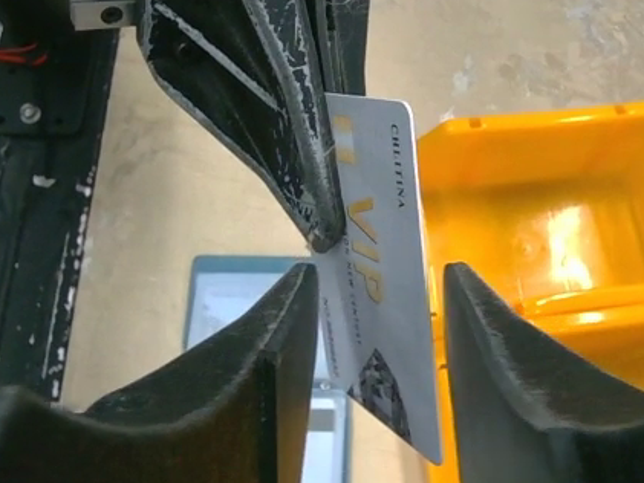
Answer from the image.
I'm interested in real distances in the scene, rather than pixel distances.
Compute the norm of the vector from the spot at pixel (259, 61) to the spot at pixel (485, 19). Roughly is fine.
~15 in

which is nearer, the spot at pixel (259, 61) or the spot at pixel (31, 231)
The spot at pixel (259, 61)

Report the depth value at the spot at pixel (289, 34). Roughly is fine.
~6 in

